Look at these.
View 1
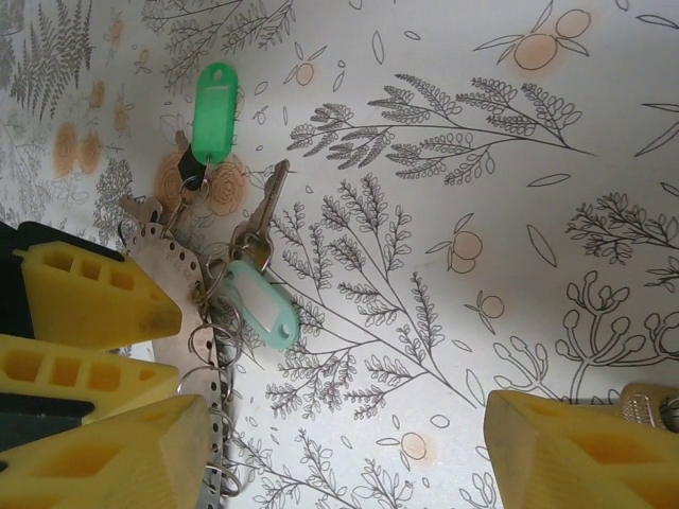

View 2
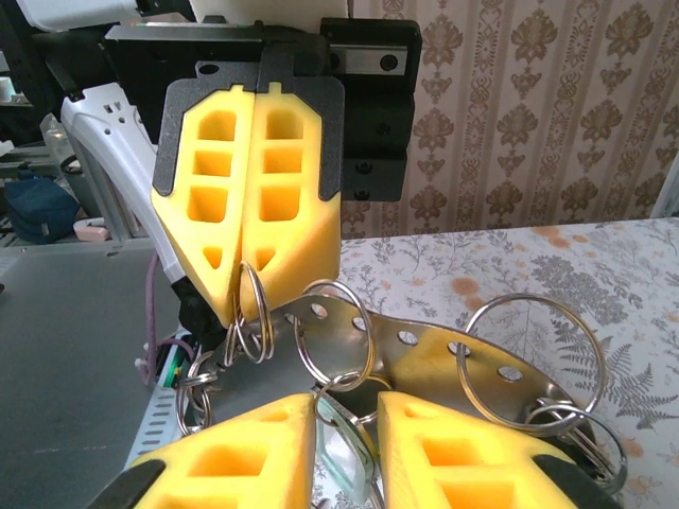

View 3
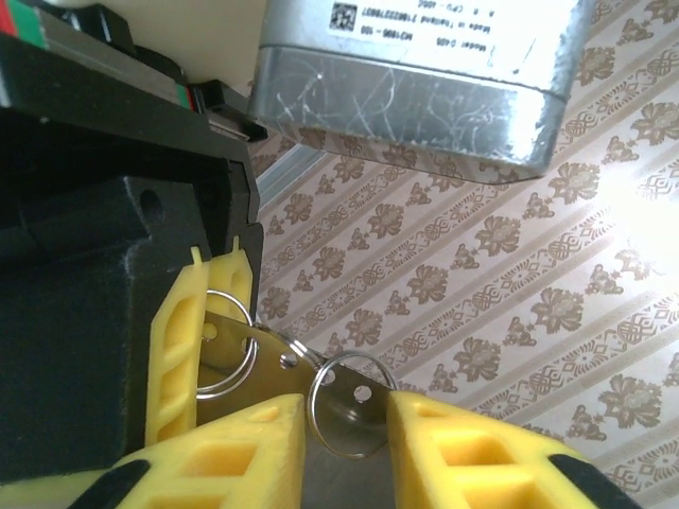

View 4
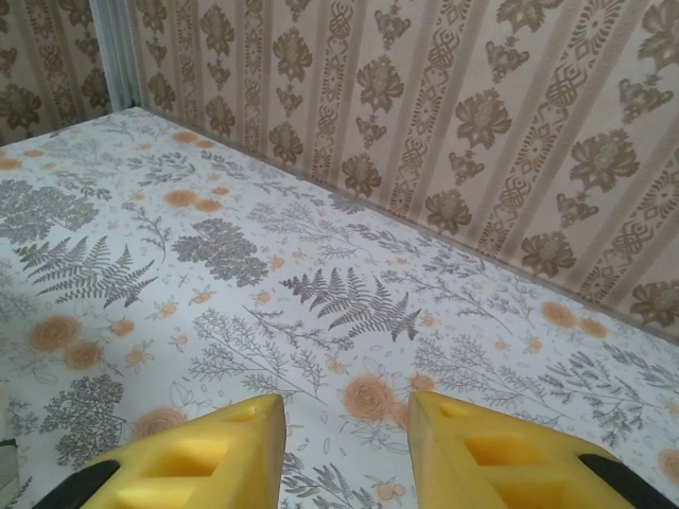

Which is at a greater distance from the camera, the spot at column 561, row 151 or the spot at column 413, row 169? the spot at column 413, row 169
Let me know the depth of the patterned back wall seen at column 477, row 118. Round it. 50 cm
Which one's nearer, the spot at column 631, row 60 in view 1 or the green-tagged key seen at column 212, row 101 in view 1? the spot at column 631, row 60 in view 1
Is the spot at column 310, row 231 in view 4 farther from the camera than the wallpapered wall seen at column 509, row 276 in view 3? no
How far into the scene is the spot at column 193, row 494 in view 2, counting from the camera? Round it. 6 cm
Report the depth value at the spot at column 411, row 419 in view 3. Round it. 8 cm
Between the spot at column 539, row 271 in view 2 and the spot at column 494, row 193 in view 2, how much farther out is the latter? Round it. 14 cm
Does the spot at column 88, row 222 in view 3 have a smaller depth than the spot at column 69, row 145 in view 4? yes
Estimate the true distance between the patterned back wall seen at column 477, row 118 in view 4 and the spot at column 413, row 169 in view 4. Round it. 11 cm
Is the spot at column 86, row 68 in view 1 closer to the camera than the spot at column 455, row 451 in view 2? no
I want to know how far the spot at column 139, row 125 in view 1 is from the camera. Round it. 24 cm
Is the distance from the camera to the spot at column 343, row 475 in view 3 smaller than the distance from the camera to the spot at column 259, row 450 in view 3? no
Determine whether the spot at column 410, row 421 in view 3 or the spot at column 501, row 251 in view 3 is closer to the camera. the spot at column 410, row 421 in view 3
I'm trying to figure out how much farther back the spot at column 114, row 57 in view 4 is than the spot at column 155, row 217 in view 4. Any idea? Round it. 22 cm
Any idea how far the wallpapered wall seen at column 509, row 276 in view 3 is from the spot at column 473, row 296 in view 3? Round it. 6 cm
